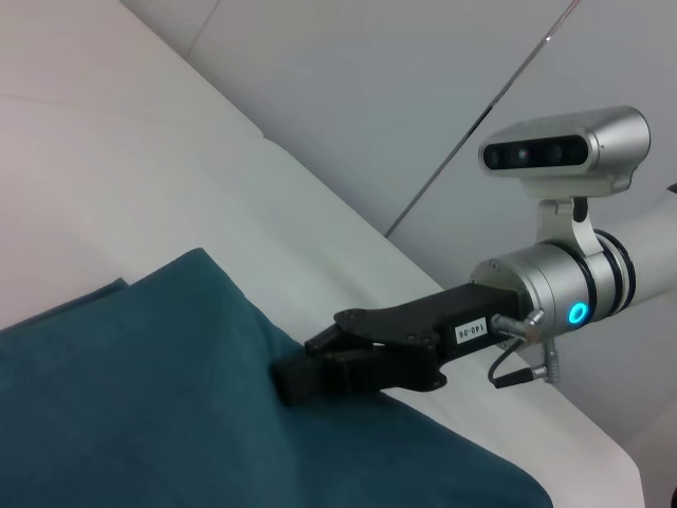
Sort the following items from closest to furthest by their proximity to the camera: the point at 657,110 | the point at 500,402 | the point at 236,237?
the point at 236,237 → the point at 500,402 → the point at 657,110

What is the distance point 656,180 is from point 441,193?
23.9cm

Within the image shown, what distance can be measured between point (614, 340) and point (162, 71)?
2.051 feet

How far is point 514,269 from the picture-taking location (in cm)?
40.7

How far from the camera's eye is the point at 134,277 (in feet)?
1.261

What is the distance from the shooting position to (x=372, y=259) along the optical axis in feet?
2.305

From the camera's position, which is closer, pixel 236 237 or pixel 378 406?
pixel 378 406

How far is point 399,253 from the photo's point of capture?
2.598 feet

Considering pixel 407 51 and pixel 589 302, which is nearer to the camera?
pixel 589 302

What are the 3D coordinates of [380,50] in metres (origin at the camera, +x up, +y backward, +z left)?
(0.263, -0.818, -0.062)

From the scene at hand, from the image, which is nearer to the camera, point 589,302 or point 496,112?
point 589,302

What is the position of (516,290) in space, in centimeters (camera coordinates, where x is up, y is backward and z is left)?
(-2.0, -40.2, -11.5)

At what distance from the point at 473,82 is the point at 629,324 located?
339 millimetres

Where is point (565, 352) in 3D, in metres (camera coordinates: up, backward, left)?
(-0.114, -0.782, -0.282)

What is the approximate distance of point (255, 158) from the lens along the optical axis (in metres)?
0.735

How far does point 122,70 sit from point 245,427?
49.7cm

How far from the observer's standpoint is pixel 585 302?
0.409 meters

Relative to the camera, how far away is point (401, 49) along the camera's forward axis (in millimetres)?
807

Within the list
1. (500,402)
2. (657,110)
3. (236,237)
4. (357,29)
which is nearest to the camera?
(236,237)

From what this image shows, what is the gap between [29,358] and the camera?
0.891ft

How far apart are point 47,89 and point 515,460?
48.0cm

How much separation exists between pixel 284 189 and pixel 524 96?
12.06 inches

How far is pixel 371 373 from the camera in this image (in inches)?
14.60
